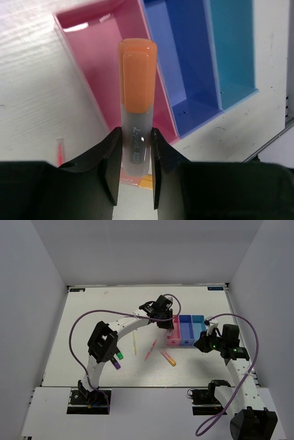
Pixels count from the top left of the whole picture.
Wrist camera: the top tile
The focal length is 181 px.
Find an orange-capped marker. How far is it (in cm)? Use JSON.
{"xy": [137, 96], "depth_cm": 11.3}
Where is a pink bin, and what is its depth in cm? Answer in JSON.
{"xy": [92, 41], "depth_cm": 21.1}
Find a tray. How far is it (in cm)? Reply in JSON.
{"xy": [183, 68], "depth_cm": 27.2}
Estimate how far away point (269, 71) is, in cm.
38.5
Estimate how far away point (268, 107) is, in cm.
42.1
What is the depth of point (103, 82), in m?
0.231
